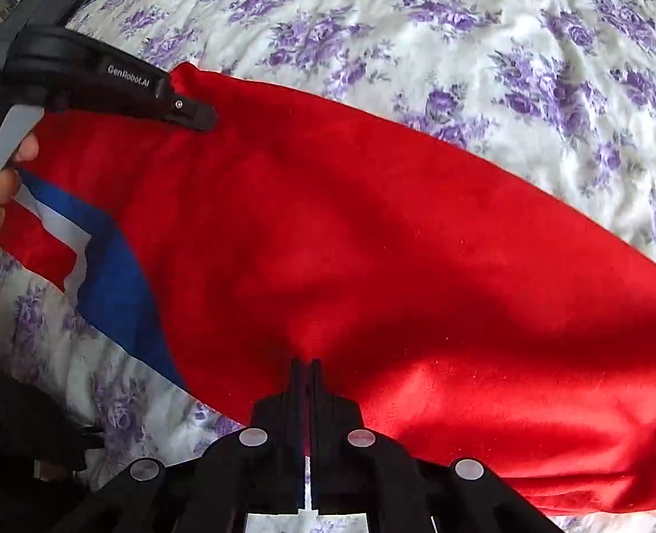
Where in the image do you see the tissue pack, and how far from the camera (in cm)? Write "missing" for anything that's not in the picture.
missing
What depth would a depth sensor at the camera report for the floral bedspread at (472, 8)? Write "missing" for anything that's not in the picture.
17.5 centimetres
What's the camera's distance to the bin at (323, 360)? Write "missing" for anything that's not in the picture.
missing
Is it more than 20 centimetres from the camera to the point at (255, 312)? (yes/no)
No
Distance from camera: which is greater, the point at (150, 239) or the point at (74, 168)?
The point at (74, 168)
